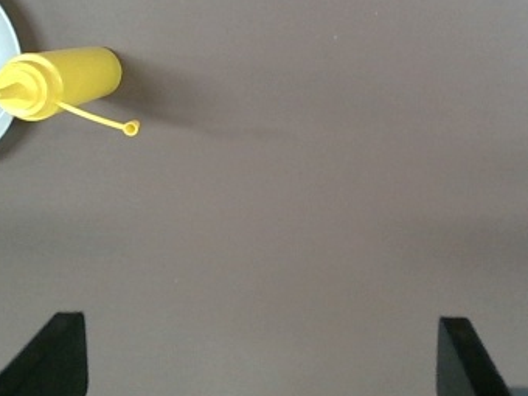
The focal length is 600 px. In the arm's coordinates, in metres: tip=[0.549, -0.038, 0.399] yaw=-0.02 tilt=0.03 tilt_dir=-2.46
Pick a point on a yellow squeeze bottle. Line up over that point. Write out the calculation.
Yellow squeeze bottle: at (42, 84)
Spot straight below the gripper: (300, 117)
Gap right in the image ≈ -0.173 m
Gap up in the image ≈ 0.046 m
Image right, in the arm's axes = (cos(yaw), sin(yaw)) = (cos(-0.02), sin(-0.02)) = (1.000, -0.020)
Image up, in the arm's axes = (-sin(yaw), cos(yaw)) = (0.020, 1.000)
Move = gap right × image right + gap up × image up = -0.173 × (1.000, -0.020) + 0.046 × (0.020, 1.000) = (-0.172, 0.049) m
New position = tip + move = (0.549, -0.038) + (-0.172, 0.049) = (0.377, 0.011) m
Length of the move = √((-0.172)² + 0.049²) = 0.179 m
Lined up before the move (within 0.02 m)? 0.179 ≥ 0.02, so no
